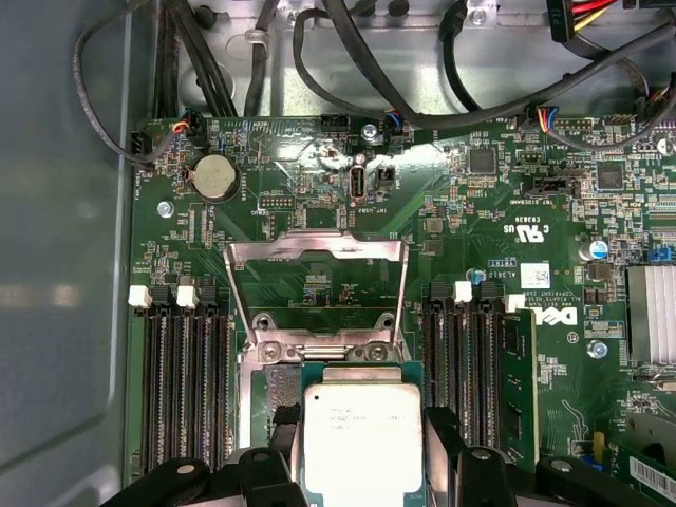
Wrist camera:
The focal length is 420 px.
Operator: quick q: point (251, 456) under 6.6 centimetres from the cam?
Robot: No
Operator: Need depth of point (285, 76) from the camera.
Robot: It's about 21.2 centimetres away.
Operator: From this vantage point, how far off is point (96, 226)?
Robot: Around 17.1 centimetres.
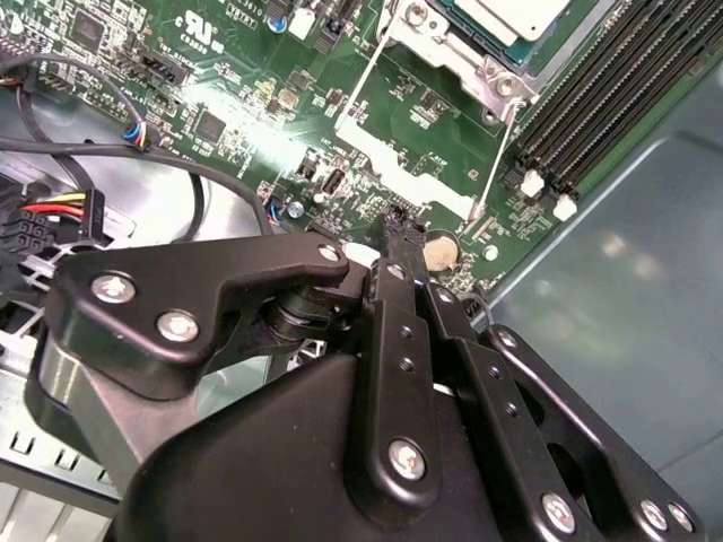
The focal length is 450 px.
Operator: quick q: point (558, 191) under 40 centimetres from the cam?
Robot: Yes
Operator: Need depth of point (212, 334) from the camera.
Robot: It's about 7.3 centimetres away.
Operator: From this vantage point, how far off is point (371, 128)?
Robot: Around 19.9 centimetres.
